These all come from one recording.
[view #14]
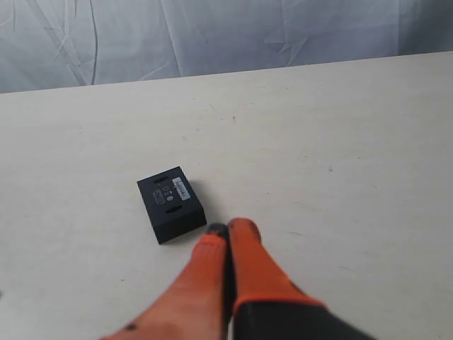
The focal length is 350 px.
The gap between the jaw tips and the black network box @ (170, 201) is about ten inches.
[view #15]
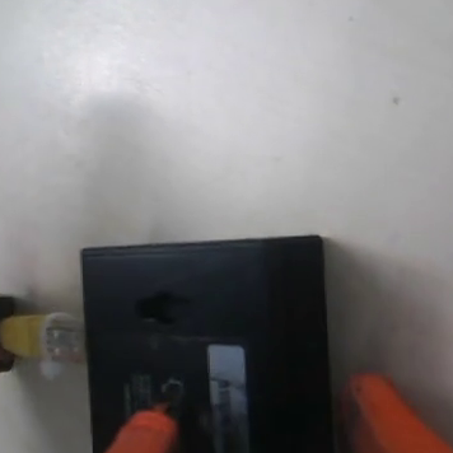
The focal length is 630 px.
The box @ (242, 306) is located one inch from the end effector's fingertips.
